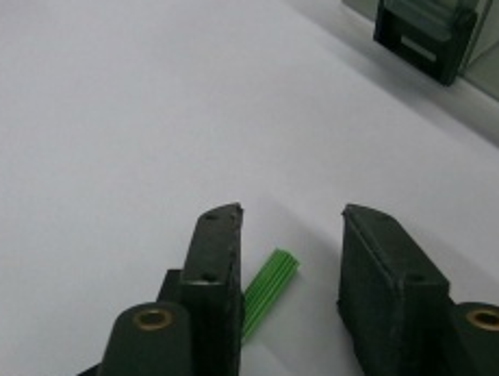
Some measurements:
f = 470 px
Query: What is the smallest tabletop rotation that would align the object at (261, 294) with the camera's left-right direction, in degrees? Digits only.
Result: 54
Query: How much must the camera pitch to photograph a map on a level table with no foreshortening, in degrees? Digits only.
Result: 32
